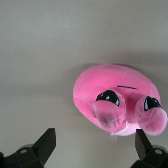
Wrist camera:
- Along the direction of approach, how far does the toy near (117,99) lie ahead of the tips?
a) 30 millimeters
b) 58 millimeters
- a) 30 millimeters
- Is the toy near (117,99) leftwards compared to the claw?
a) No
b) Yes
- a) No
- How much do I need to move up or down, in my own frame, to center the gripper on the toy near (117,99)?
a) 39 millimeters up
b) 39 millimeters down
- a) 39 millimeters up
